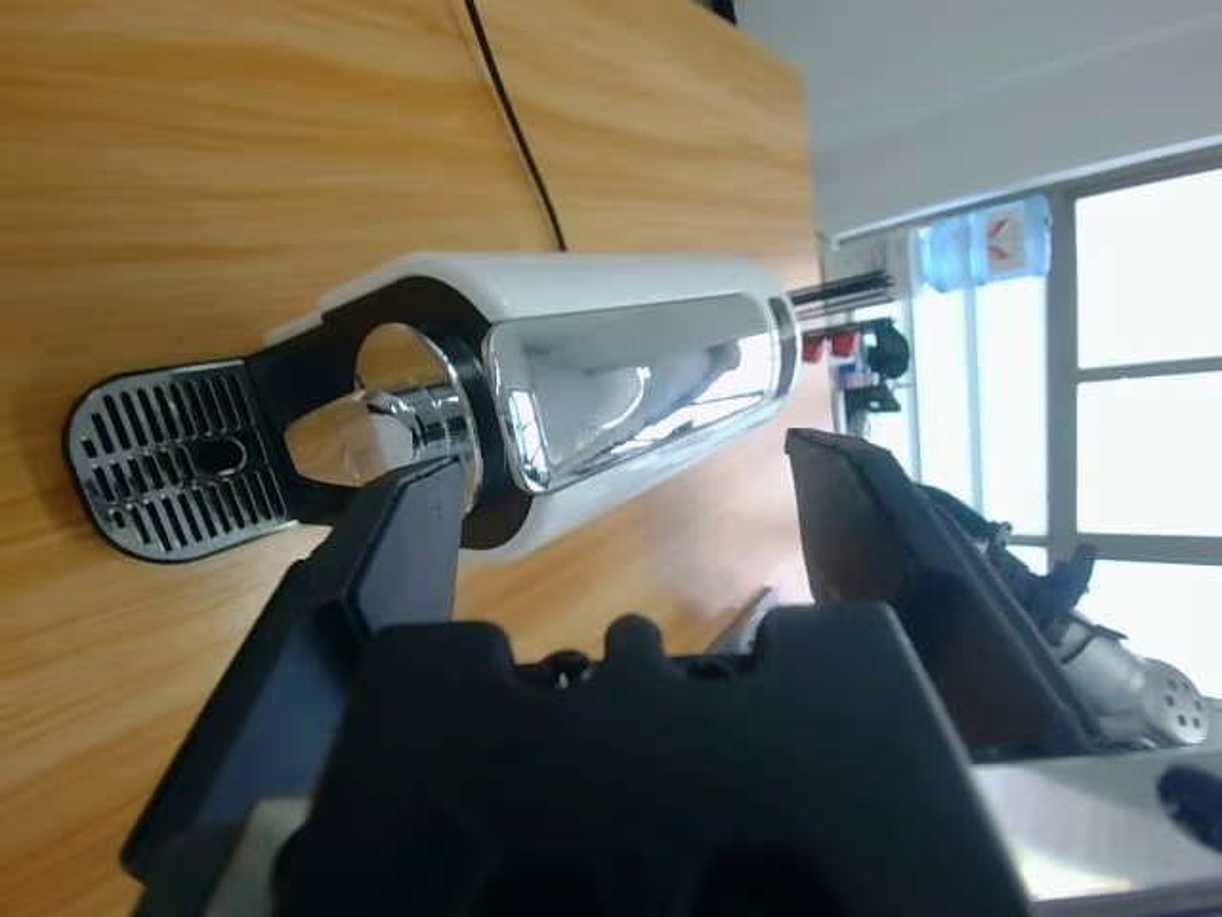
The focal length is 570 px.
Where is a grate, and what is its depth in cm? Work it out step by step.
Location: (167, 453)
Edges: (142, 373), (201, 557)
Span in the image = √((201 - 142)² + (557 - 373)²) = 193 px
Real span ≈ 8.1 cm
Depth = focal length · real span / span in the image = 570 · 8.1 / 193 = 23.9 cm
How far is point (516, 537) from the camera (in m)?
0.19
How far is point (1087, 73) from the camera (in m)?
1.57
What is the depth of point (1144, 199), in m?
1.91
